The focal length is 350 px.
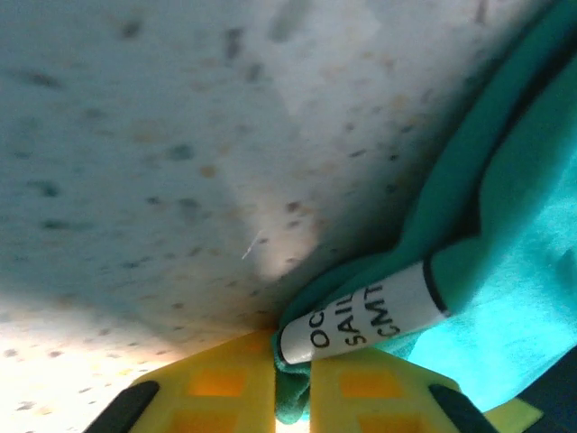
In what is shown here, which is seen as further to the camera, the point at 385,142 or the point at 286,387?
the point at 286,387

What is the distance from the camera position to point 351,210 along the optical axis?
65mm

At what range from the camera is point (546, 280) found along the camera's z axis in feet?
0.310

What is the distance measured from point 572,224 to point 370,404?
2.48 inches

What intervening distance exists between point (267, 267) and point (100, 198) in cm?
3.4

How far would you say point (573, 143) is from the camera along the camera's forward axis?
4.9 centimetres

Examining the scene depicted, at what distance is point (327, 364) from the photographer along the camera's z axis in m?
0.069

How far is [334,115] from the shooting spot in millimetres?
48

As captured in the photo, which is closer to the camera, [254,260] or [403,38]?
[403,38]

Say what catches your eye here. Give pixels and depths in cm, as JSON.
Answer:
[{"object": "cloth", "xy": [505, 271], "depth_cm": 8.6}]

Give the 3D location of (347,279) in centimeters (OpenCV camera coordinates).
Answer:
(1.2, 1.3, 7.1)

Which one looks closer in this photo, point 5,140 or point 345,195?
point 5,140

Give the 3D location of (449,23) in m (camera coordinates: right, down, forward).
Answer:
(0.020, -0.024, 0.044)

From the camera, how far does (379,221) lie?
2.81 inches

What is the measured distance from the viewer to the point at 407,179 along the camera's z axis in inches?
2.54

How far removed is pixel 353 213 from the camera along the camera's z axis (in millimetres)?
66

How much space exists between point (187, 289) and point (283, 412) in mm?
43
